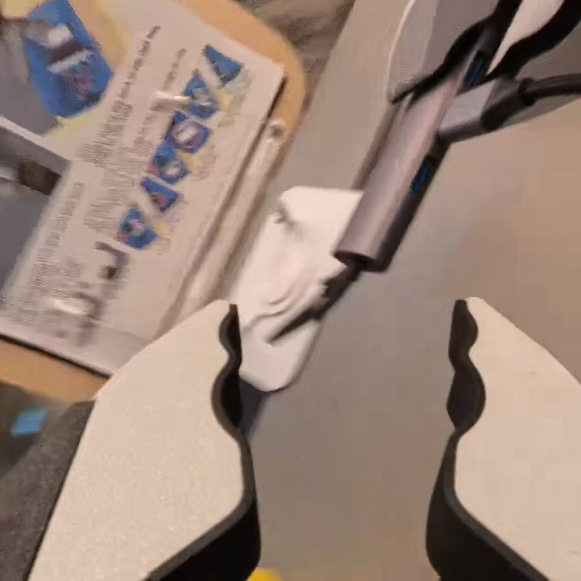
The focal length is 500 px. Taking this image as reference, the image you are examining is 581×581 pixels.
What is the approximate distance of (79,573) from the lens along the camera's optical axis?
64mm

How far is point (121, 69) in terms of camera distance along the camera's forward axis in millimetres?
411

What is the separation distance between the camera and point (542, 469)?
7.2cm

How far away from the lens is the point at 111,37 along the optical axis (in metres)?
0.408

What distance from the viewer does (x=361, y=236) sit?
166 millimetres

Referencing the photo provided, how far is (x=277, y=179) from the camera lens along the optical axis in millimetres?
675

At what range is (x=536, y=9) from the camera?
407 mm

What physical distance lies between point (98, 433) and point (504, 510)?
0.215 ft

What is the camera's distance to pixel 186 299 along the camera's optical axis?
424mm

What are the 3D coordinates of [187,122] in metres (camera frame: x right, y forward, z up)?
(-0.076, 0.424, 0.128)

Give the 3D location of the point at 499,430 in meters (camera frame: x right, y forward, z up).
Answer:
(0.036, 0.080, -0.024)

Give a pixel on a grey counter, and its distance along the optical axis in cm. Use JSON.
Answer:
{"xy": [564, 321], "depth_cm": 32.7}
